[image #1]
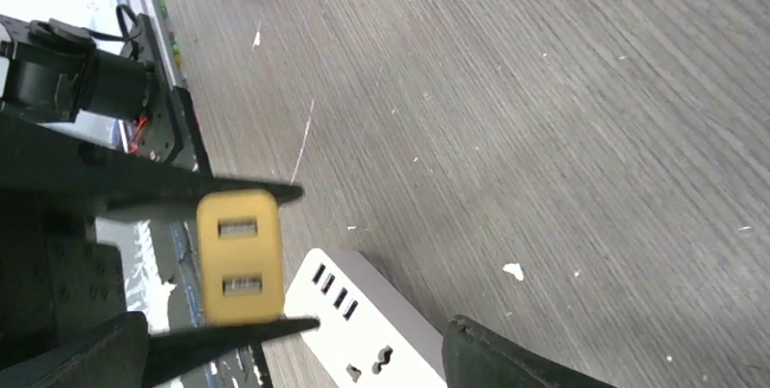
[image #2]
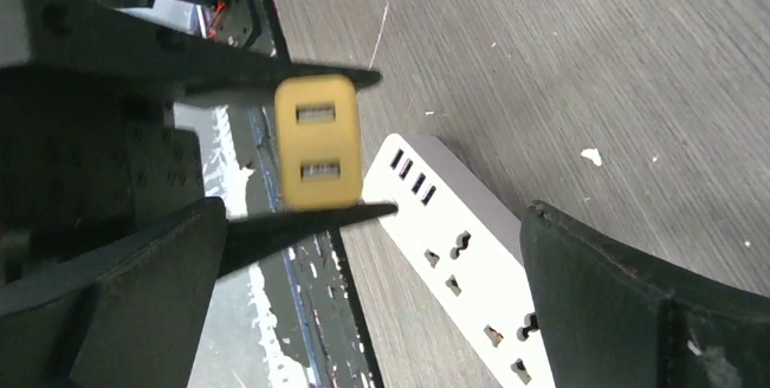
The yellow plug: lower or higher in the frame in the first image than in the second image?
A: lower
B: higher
A
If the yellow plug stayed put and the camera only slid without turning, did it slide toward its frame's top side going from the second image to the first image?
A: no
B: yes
B
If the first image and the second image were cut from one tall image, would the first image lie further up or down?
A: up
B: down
A
